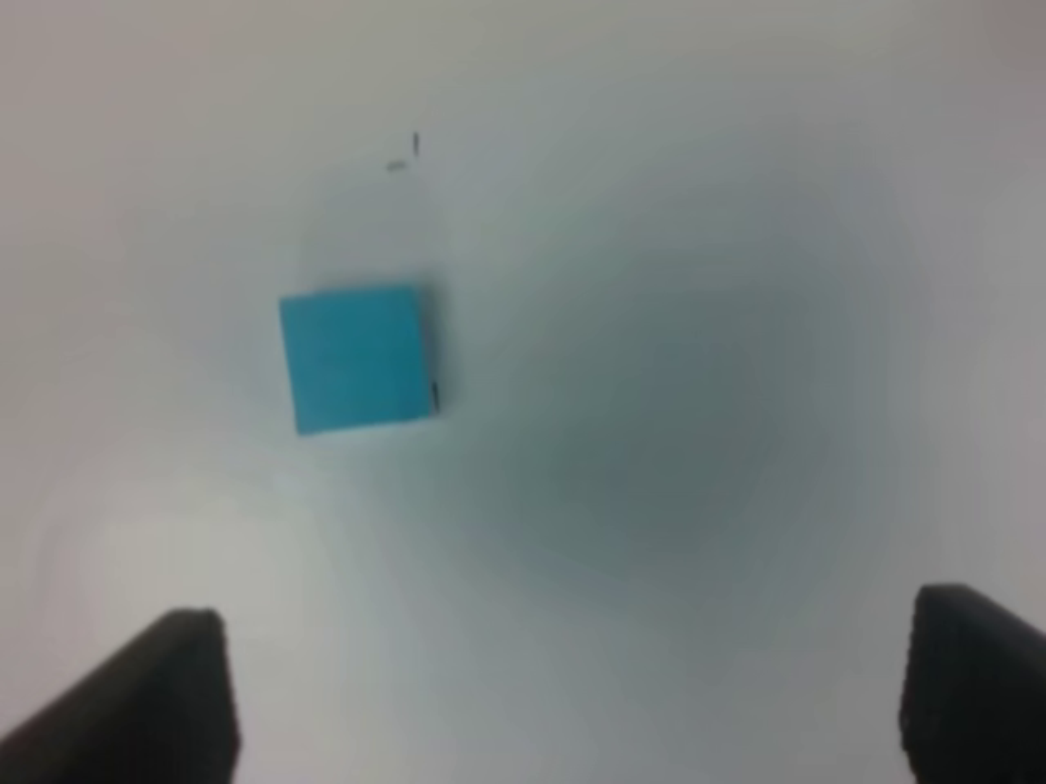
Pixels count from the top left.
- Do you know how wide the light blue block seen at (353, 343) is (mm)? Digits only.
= 41
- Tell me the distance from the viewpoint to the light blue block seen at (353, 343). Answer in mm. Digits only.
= 305
